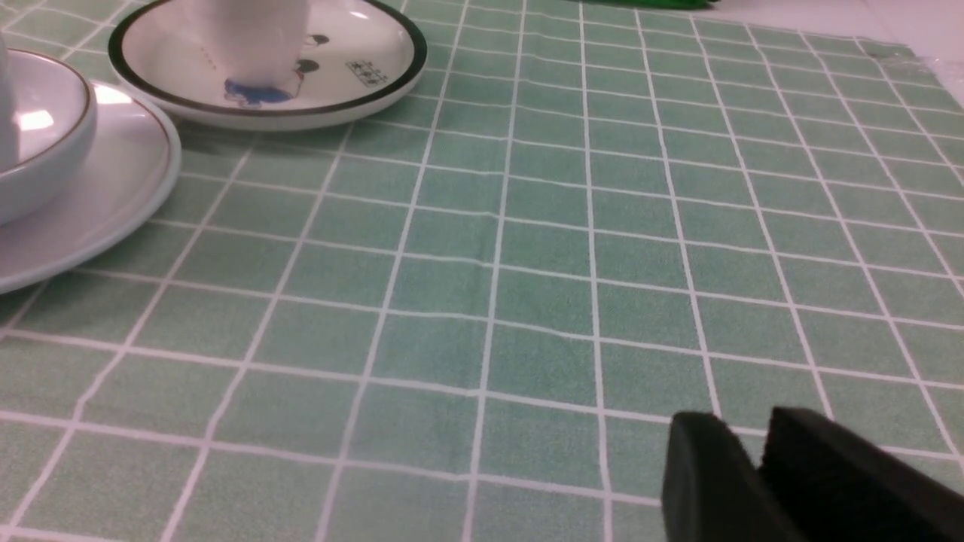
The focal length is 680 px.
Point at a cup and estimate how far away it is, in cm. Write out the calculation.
Pixel: (252, 31)
Opposite edges: (202, 44), (303, 44)
Span in the image = 303 - 202 = 101 px
True span: about 5.7 cm
Distance = focal length * true span / span in the image = 680 * 5.7 / 101 = 38.4 cm
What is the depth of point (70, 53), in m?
0.441
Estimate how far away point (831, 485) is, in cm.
9.3
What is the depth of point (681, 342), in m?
0.309
